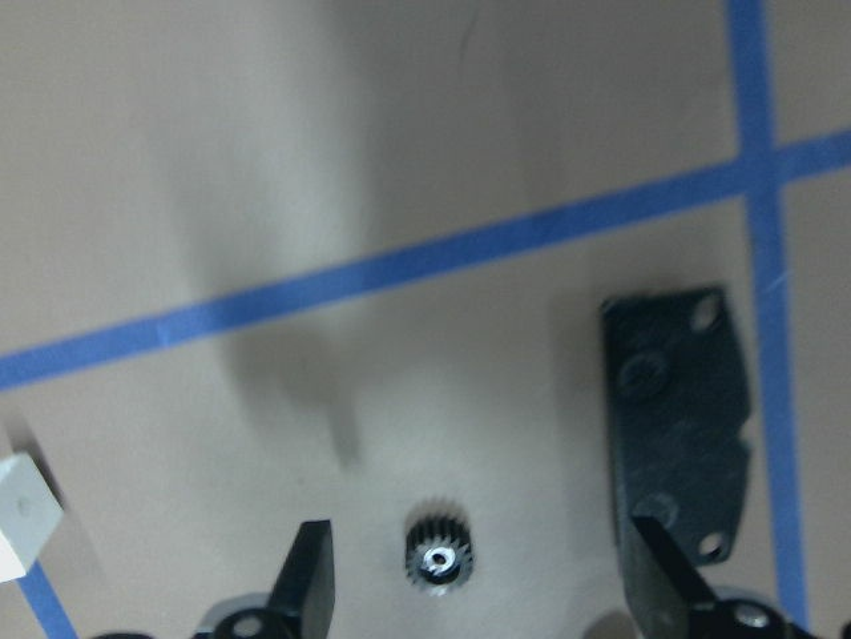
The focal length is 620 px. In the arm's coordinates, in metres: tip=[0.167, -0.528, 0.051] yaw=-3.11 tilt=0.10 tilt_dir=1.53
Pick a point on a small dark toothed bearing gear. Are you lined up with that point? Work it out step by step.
Small dark toothed bearing gear: at (439, 549)
Going straight down, the gripper lands at: (467, 459)
Offset right in the picture: about -0.010 m
Offset up in the picture: about -0.033 m
Picture right, in the arm's axes = (cos(yaw), sin(yaw)) = (cos(-3.11), sin(-3.11)) = (-1.000, -0.032)
Picture up, in the arm's axes = (-sin(yaw), cos(yaw)) = (0.032, -1.000)
Move = offset right * picture right + offset up * picture up = -0.010 * (-1.000, -0.032) + (-0.033) * (0.032, -1.000) = (0.009, 0.033) m
New position = tip + move = (0.167, -0.528) + (0.009, 0.033) = (0.176, -0.495) m
Distance to move = sqrt(0.009^2 + 0.033^2) = 0.034 m
Lined up (within 0.02 m)? 0.034 >= 0.02, so no
